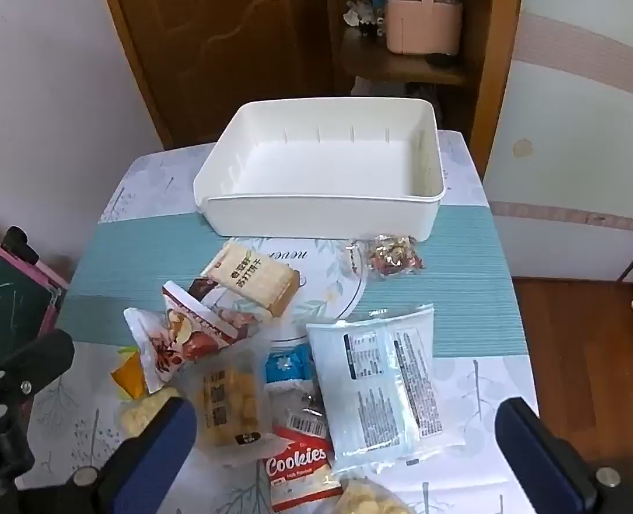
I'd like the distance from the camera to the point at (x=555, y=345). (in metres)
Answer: 0.969 m
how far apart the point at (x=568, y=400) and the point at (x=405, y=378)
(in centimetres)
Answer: 95.6 cm
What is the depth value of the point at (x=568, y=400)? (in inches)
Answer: 33.4 in
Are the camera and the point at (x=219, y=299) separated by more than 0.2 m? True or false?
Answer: true
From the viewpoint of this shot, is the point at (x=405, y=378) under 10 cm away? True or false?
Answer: false
